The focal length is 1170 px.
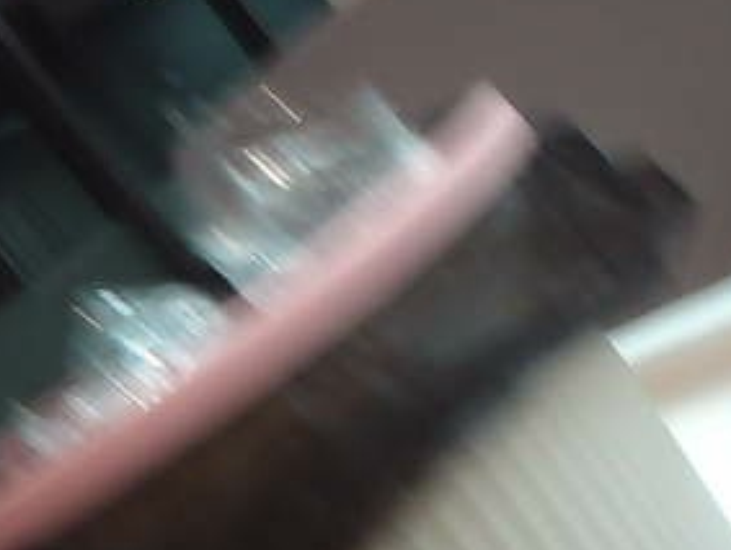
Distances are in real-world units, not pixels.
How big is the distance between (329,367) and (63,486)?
68 millimetres

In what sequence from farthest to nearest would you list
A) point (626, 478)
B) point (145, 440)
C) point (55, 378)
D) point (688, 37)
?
1. point (55, 378)
2. point (688, 37)
3. point (626, 478)
4. point (145, 440)

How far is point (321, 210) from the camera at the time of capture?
385 millimetres

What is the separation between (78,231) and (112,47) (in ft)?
2.486

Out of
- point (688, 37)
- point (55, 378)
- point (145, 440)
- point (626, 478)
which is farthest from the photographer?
point (55, 378)

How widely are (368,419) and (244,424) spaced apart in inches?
1.15

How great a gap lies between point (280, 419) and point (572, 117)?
1.941ft

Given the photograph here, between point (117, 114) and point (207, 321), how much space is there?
3746 millimetres

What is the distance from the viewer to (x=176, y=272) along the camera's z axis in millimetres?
3893

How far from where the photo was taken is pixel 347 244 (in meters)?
0.291

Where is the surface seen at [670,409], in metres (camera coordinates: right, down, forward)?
(0.202, 0.089, 0.788)

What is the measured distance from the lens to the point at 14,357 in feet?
11.241

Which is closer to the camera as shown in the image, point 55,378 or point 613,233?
point 613,233

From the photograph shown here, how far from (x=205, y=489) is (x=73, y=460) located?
1.24 inches

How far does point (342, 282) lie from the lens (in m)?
0.284

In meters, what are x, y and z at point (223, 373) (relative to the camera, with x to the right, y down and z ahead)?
(-0.033, 0.023, 0.273)

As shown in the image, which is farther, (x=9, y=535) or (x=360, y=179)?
(x=360, y=179)

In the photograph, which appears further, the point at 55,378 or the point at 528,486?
the point at 55,378

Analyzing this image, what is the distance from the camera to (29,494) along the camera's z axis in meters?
0.275

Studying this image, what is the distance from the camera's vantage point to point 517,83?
83.0 centimetres

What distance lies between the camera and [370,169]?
0.372 metres

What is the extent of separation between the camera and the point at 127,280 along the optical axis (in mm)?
3767

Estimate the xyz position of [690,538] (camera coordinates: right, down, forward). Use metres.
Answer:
(0.093, 0.075, 0.341)
